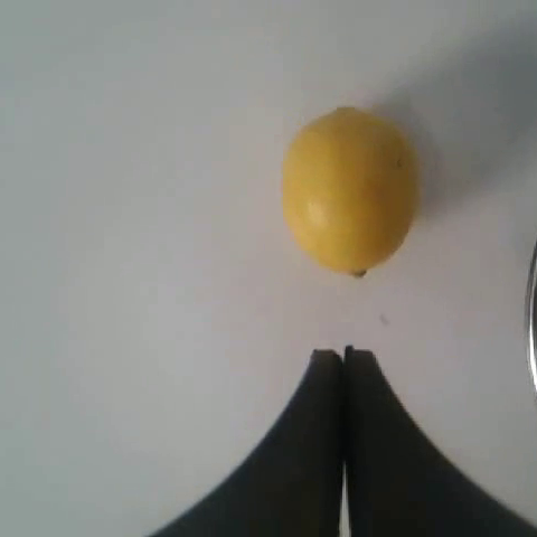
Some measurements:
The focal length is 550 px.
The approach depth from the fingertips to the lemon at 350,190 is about 99 millimetres.
